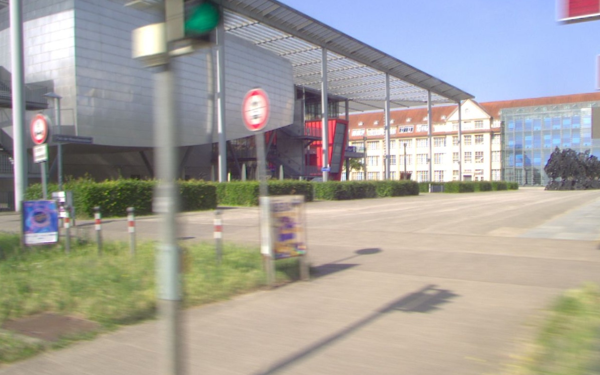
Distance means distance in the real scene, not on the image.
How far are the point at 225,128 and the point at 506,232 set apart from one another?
32288 millimetres

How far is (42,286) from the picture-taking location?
705 cm

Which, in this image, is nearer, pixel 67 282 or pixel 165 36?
pixel 165 36

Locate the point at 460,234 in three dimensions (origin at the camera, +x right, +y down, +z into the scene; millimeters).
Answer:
(4225, 1184, 12680)

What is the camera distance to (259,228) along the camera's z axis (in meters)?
15.5

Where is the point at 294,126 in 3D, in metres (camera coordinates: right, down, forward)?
(-0.56, -6.84, 57.73)

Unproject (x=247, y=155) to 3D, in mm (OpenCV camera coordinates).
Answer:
(-6106, -3634, 59576)

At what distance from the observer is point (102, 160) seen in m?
51.2

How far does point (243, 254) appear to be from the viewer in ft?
28.2

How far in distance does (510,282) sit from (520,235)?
5.76 metres

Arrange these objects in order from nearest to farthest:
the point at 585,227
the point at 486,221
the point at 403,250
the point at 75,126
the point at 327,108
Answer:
the point at 403,250 < the point at 585,227 < the point at 486,221 < the point at 75,126 < the point at 327,108

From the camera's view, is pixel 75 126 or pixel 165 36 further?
pixel 75 126

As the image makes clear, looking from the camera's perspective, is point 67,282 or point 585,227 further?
point 585,227

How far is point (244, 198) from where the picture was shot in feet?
99.5

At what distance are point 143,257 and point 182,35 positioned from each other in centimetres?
680

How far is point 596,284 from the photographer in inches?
222

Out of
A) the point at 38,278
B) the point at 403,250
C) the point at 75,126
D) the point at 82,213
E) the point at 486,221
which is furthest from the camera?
the point at 75,126

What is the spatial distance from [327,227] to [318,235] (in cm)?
227

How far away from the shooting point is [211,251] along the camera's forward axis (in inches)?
357

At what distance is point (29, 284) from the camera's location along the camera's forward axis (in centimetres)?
715

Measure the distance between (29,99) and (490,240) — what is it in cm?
3176

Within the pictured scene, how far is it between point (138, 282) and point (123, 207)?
1716 centimetres

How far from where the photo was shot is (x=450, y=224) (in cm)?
1570
